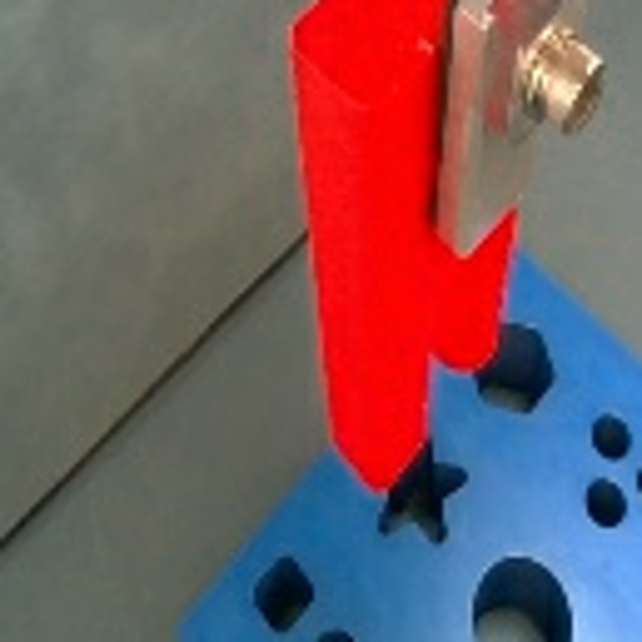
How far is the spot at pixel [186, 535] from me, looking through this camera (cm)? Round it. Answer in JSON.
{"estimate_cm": 42}

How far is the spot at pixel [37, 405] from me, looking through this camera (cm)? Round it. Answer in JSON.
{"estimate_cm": 43}

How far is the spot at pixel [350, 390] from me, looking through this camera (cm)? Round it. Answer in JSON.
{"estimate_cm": 17}

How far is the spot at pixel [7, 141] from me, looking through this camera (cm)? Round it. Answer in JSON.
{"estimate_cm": 40}

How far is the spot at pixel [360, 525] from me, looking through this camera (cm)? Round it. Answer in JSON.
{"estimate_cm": 36}

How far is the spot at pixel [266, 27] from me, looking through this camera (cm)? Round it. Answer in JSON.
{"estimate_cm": 46}

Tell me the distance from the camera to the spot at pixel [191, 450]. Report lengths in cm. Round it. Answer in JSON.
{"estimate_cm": 44}

